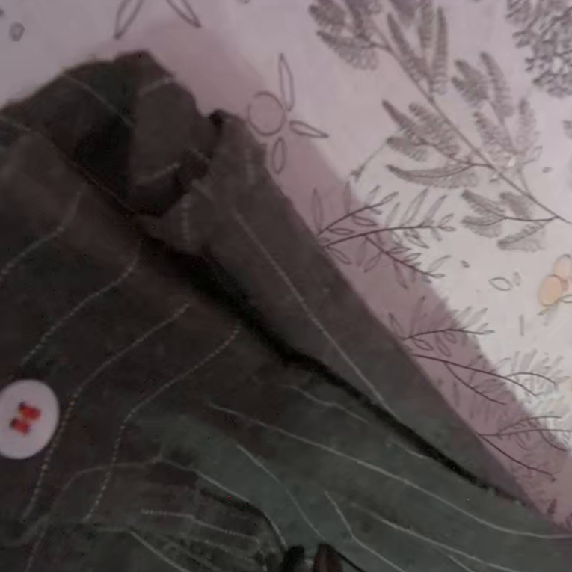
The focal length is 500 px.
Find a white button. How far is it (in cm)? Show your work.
Position in the image: (26, 404)
Edges: (17, 459), (27, 380)
Span in pixels = sqrt((27 - 17)^2 + (459 - 380)^2) = 80 px
Physical span: about 1.4 cm
Distance from the camera = focal length * physical span / span in pixels = 500 * 1.4 / 80 = 8.8 cm
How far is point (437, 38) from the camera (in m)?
0.116
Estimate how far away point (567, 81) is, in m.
0.136
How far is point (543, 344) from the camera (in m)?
0.164
